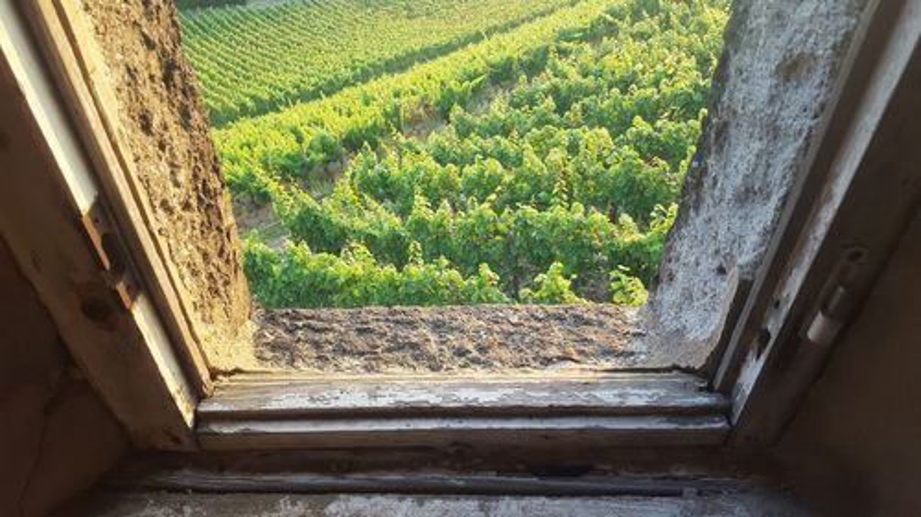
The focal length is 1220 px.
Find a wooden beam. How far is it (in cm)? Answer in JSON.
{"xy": [413, 481], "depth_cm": 140.8}
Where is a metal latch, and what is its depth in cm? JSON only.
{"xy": [111, 254], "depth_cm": 125.3}
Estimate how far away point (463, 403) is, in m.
1.39
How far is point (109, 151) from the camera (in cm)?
121.6
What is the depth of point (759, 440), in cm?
135.6
